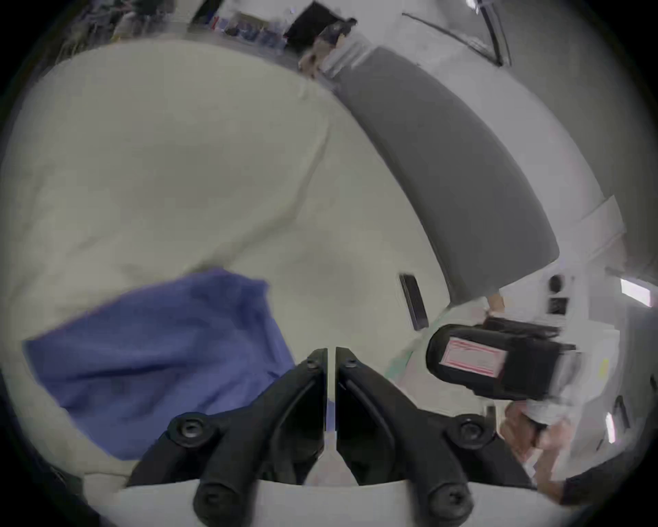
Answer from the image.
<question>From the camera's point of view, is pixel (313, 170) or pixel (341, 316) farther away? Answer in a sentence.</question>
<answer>That's pixel (313, 170).</answer>
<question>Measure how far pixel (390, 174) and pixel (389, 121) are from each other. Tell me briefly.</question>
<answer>Approximately 296 millimetres.</answer>
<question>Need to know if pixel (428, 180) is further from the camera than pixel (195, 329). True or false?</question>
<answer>true</answer>
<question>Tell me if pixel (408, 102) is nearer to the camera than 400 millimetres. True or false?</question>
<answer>false</answer>
